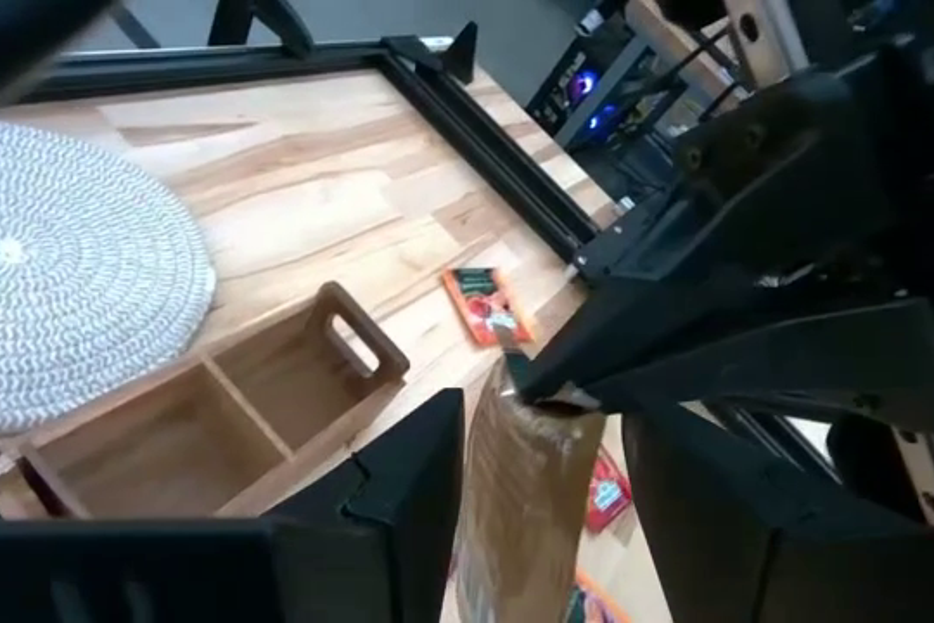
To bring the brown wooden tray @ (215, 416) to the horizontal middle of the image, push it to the right.
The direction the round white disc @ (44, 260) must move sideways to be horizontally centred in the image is right.
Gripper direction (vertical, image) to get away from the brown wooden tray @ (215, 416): up.
